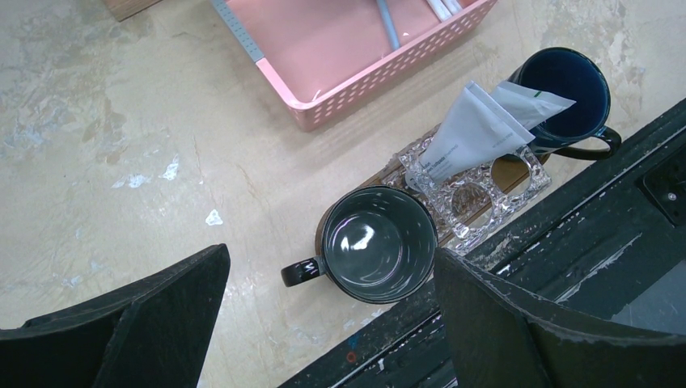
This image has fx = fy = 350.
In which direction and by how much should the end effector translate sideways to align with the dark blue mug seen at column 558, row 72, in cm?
right 21.1 centimeters
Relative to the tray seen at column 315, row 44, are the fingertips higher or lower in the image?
lower
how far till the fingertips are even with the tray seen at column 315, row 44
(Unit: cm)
33.1 centimeters
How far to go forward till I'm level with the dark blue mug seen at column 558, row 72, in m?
0.232 meters
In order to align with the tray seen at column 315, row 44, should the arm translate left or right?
left
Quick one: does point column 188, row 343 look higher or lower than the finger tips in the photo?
lower
